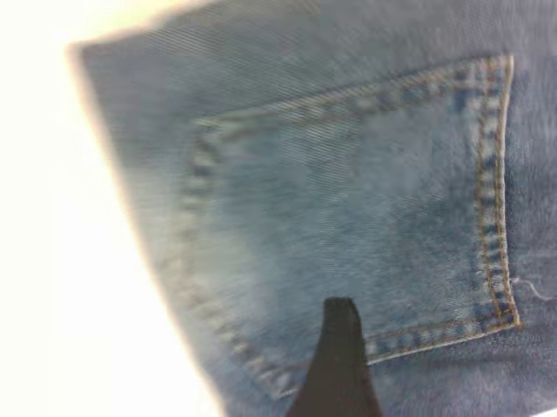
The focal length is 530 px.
what's the real distance the surface at 3,260 to the pocket at 365,217
In meters, please. Format: JSON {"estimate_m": 0.147}
Is distance camera to the pocket at 365,217 smaller than 0.53 m? Format: JSON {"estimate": true}
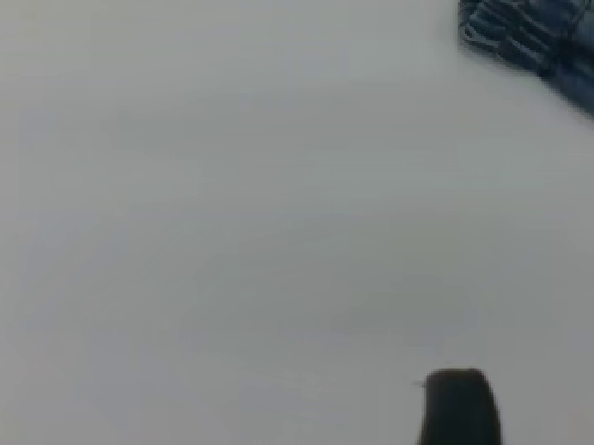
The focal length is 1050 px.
what's the real distance the surface at 175,67 to the surface at 218,172
In meters, please. Format: JSON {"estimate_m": 0.062}
Is distance camera to the surface at 134,112 smaller than 0.8 m? Format: JSON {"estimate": true}
